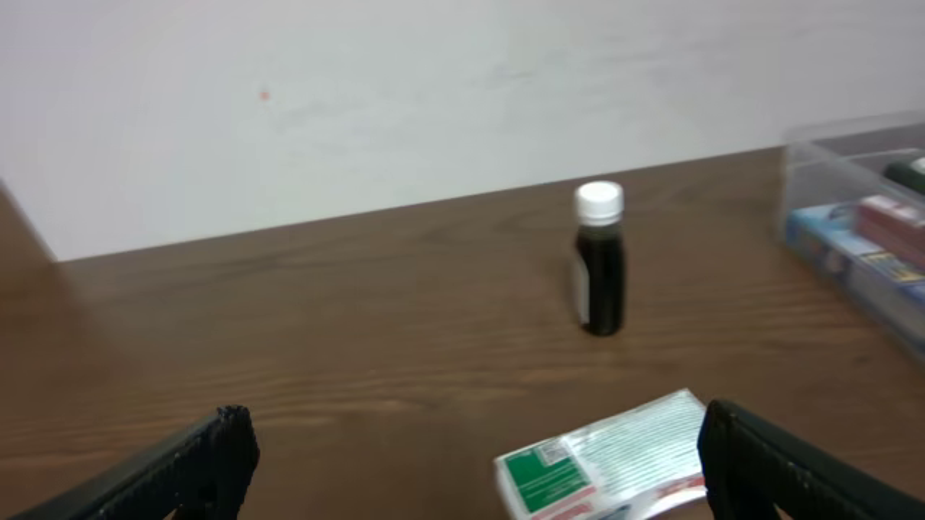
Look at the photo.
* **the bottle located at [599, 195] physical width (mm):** 33
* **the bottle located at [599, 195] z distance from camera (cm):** 31.2
